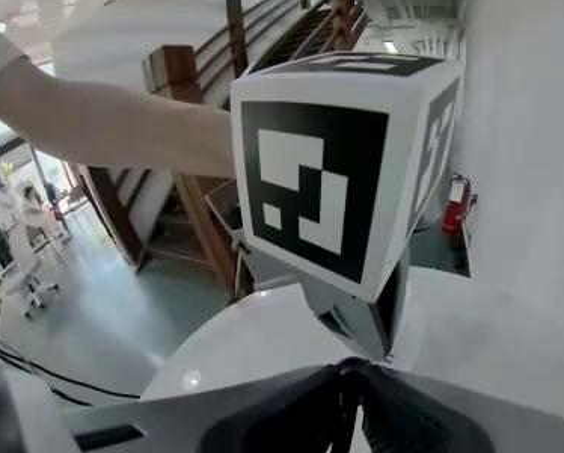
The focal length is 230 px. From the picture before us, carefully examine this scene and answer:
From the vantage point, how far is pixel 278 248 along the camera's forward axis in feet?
0.302

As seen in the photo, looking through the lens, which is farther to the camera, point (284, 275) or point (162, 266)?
point (162, 266)

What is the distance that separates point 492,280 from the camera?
0.680m

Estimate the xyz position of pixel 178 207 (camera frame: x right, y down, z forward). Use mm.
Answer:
(-996, -191, 2275)

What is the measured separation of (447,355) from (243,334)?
0.773ft

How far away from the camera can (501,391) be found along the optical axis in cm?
10.7

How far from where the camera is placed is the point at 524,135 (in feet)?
1.632

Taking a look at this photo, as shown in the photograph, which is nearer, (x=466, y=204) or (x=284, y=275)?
(x=284, y=275)

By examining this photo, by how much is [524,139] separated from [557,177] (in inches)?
12.22

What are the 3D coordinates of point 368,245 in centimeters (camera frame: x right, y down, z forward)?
(2.5, 0.5, 6.4)

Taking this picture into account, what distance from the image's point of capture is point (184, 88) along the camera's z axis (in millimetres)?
862

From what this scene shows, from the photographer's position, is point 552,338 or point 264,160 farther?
point 552,338

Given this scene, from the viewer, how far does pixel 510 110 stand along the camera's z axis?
61.8cm

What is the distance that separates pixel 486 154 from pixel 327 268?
1.502m

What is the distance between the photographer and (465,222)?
1.263 m

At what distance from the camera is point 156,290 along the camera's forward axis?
185.0cm

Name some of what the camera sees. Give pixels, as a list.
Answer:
- wooden staircase (201,85)

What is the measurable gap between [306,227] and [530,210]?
82.8 cm
